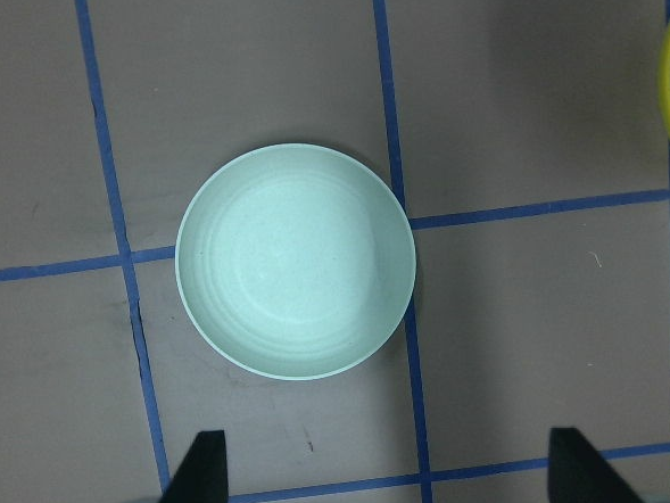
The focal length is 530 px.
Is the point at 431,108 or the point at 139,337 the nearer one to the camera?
the point at 431,108

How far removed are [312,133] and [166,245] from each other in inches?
6.28

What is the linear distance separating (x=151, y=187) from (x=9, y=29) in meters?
0.171

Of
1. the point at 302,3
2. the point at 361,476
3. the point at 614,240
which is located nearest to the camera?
the point at 302,3

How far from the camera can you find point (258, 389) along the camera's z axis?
48.2cm

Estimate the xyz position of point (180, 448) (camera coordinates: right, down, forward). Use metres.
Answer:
(-0.143, 0.183, 0.490)

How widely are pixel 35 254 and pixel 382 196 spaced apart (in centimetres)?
30.6

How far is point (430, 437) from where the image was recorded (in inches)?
19.28

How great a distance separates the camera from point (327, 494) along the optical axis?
49.7 centimetres

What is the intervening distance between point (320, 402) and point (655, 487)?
33.4 centimetres

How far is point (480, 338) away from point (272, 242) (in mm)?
206

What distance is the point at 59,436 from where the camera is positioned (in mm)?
488

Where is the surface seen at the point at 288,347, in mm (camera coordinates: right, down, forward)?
(-41, 85, 467)

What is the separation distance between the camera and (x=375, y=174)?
0.453 metres

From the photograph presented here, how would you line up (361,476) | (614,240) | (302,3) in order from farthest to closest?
(361,476) → (614,240) → (302,3)

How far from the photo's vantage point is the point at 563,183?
454 millimetres

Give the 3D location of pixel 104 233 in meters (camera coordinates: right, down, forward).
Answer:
(-0.200, -0.015, 0.461)

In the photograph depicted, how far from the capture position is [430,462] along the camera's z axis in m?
0.493

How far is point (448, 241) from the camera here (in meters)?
0.462

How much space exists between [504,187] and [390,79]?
0.135m

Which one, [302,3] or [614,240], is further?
[614,240]

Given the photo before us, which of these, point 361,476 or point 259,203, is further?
point 361,476

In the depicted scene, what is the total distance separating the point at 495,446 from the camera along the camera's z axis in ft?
1.611
